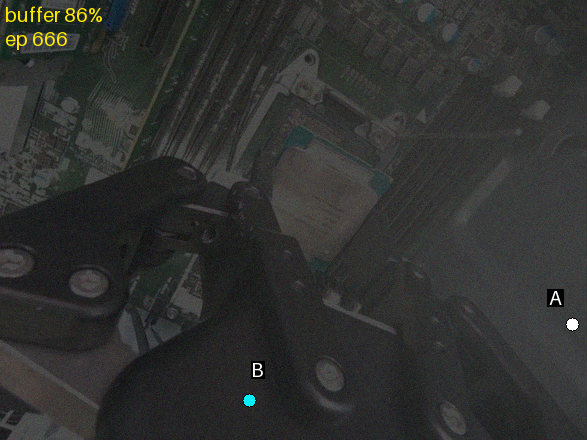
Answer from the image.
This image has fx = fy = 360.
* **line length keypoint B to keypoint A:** 13.1 centimetres
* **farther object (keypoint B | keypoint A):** keypoint A
